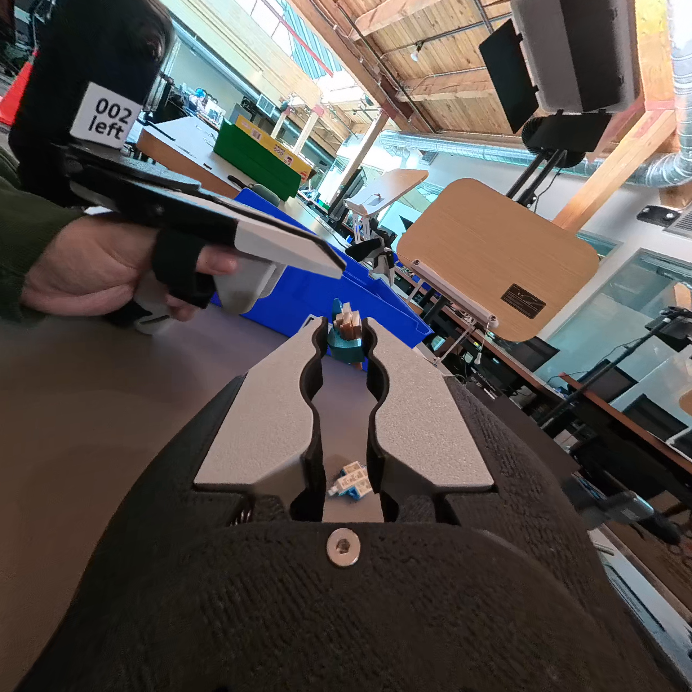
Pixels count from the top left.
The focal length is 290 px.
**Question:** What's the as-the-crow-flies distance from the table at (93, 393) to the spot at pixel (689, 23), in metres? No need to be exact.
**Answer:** 2.91 metres

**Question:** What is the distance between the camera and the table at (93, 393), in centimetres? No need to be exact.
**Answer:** 16 centimetres

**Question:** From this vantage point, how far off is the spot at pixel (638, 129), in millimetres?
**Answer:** 2332 millimetres

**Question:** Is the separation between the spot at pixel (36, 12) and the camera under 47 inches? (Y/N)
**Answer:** N

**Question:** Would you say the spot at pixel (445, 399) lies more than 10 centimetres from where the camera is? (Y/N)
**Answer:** N

